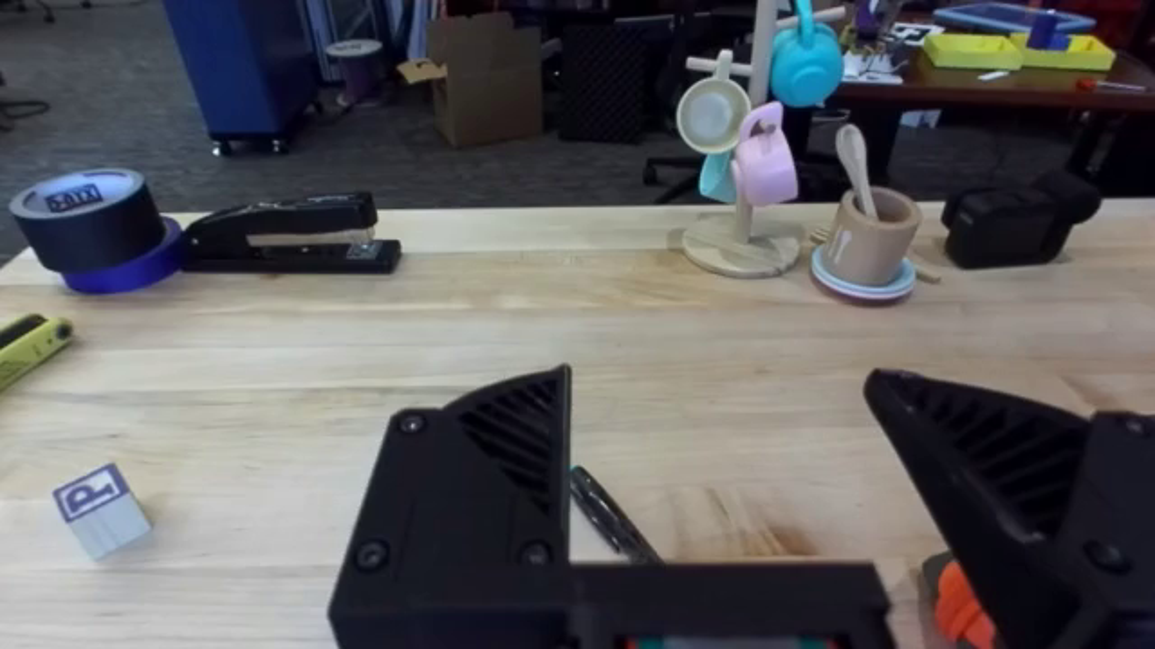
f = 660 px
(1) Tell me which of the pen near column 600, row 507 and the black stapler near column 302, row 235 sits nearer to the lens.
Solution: Should be the pen.
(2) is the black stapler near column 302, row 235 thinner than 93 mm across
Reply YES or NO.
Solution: YES
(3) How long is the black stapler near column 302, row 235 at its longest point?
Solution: I make the black stapler near column 302, row 235 about 15.8 cm.
